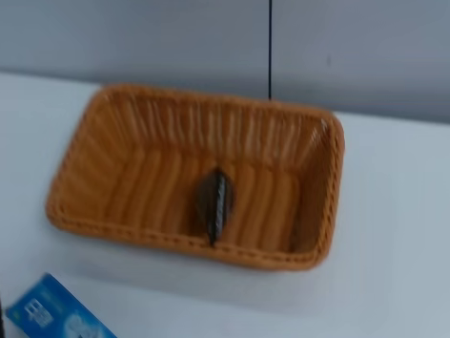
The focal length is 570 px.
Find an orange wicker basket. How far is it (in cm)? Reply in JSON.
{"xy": [144, 144], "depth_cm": 72.4}
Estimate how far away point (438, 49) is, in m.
0.67
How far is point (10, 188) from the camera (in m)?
0.72
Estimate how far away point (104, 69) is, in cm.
80.1
